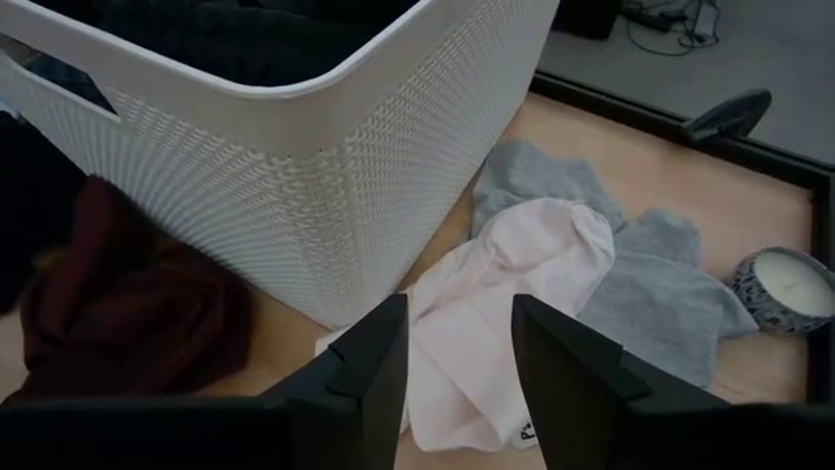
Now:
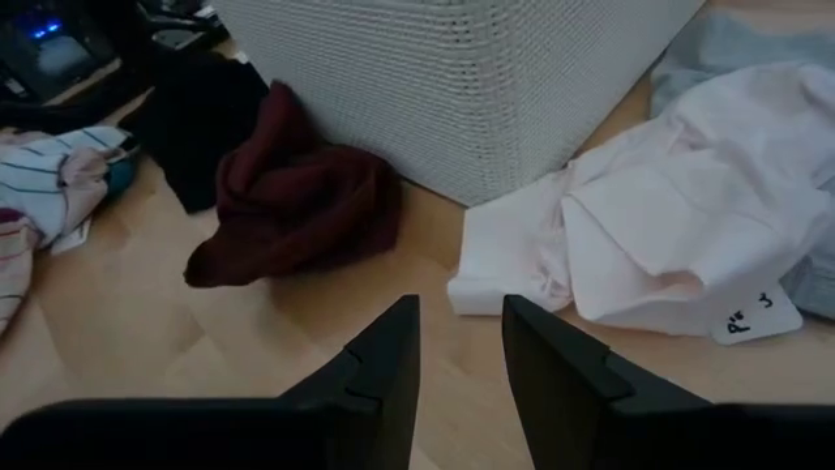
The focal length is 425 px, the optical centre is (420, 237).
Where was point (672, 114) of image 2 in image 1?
[487, 238]
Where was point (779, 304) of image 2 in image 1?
hidden
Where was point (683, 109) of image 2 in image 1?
[494, 235]
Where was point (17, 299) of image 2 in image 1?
out of view
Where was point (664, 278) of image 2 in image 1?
[479, 408]
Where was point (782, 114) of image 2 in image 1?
[560, 245]
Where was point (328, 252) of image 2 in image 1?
[171, 385]
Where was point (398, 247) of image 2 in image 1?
[249, 367]
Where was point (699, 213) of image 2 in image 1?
[504, 346]
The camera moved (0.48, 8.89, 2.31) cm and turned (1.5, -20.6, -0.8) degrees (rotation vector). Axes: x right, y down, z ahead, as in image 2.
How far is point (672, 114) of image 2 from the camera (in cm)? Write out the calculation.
In image 1: (487, 238)
Lens distortion: small
Corrected for the turn = (487, 238) rotated by (-1.5, 20.6, 0.8) degrees = (661, 252)
Parallax in y = 252 - 114 = 138 px
Pixels from centre = 252 - 237 = 15 px
Depth = (focal length * move down - pixels from centre * move ahead) / parallax = (425 * 8.89 - 15 * 2.31) / 138 = (3778.25 - 34.65) / 138 = 3743.6 / 138 = 27.1 cm
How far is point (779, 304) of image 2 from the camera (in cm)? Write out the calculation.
In image 1: hidden, so can't triangulate
Depth: about 19.4 cm
